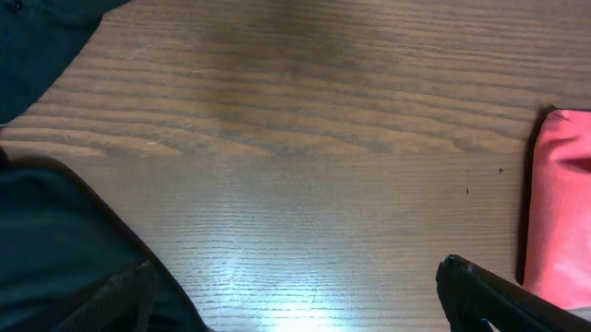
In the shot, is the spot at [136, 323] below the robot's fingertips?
Yes.
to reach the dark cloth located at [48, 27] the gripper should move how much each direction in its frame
Left 18.7 centimetres, up 6.8 centimetres, forward 17.5 centimetres.
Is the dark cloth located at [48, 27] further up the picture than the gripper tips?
Yes.
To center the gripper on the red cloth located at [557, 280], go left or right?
Right.
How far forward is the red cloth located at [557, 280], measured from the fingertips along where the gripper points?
13.1 centimetres.
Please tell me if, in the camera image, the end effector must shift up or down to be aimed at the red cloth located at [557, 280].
Down.
